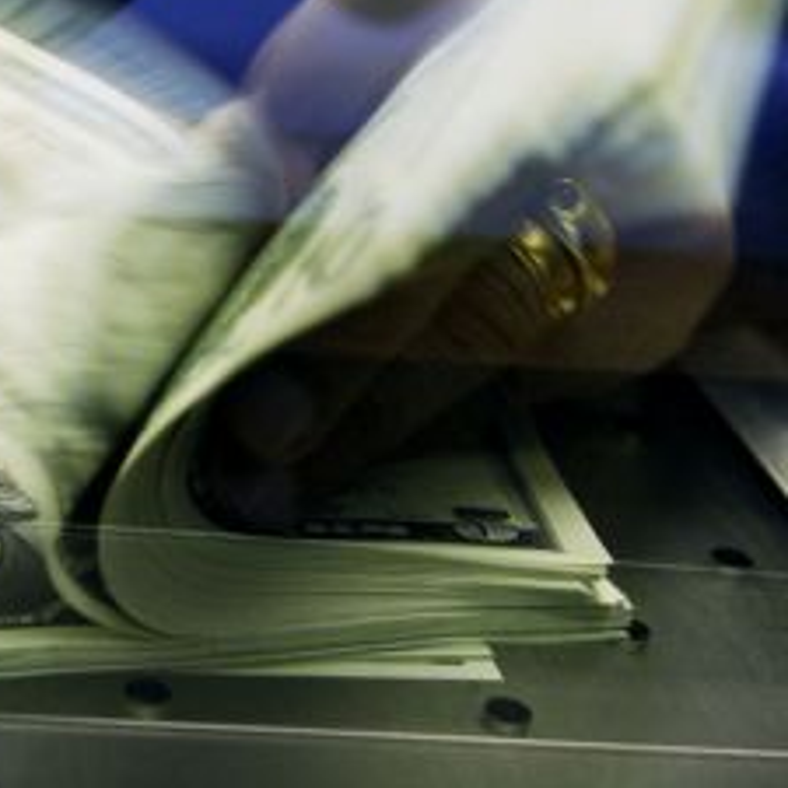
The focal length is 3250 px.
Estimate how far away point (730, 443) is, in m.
0.522
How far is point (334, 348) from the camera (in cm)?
43.9
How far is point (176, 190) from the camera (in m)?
0.469
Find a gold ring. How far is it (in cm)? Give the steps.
Pixel: (565, 250)
Endpoints: (565, 180), (565, 316)
Span in pixels = 316 − 180 = 136 px
True span ≈ 1.9 cm
Depth = focal length × true span / span in pixels = 3250 × 1.9 / 136 = 45.4 cm
